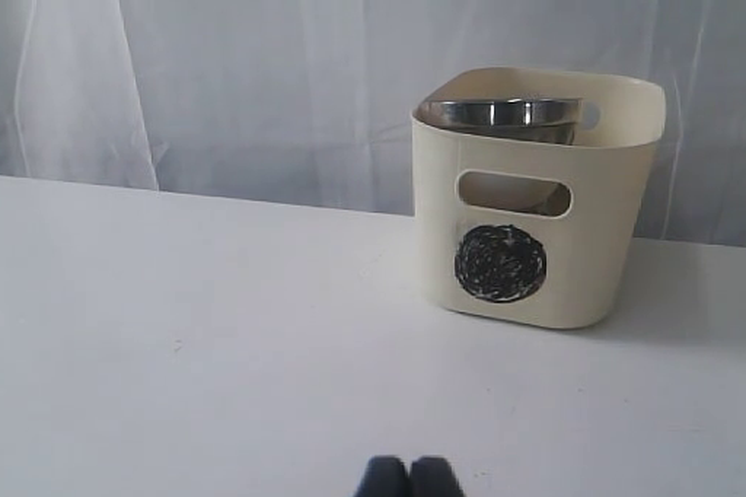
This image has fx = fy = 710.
What's the minimum gripper opening that fits around the circle bin @ (532,219) in mm?
Answer: 182
What distance separates the bowl @ (503,115) from the camera in mm?
Answer: 691
The circle bin @ (532,219) — depth in mm?
Answer: 553
